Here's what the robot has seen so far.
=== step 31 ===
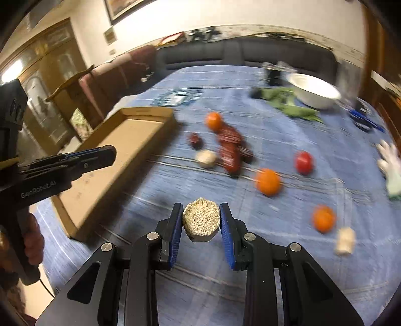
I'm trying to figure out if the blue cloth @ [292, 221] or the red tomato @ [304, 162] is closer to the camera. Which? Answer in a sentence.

It's the blue cloth.

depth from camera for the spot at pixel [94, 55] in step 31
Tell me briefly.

181.3cm.

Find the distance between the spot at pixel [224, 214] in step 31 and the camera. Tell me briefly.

Looks like 9.9cm.

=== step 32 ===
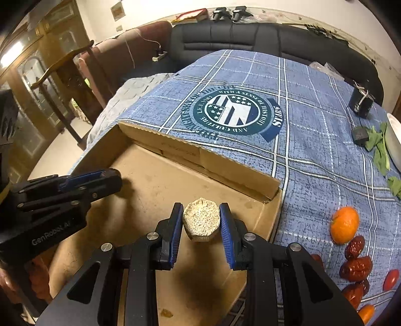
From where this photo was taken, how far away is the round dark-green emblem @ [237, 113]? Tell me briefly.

Looks like 20.4cm.

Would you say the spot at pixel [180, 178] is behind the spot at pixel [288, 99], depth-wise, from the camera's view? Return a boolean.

false

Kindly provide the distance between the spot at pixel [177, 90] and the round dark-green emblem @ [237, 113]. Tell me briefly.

Roughly 12.5cm.

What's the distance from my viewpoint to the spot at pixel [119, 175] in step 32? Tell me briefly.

15.0cm or so.

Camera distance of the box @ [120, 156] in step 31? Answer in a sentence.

I'd say 27.9cm.

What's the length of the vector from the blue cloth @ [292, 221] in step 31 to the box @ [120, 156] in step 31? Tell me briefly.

30.9cm or so.

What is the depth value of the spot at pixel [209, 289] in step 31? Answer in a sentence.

It's 12.2cm away.

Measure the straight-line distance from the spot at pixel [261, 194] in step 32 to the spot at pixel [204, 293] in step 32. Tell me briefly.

Close to 9.6cm.

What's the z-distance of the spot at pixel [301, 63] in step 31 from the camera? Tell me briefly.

75.6cm from the camera.

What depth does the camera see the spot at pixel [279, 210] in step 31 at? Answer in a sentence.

The camera is 16.3cm from the spot at pixel [279, 210] in step 31.

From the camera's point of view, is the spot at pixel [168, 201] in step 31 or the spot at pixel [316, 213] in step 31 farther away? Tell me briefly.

Looks like the spot at pixel [168, 201] in step 31.

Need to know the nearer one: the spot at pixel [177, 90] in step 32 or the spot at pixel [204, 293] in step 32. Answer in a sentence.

The spot at pixel [204, 293] in step 32 is nearer.

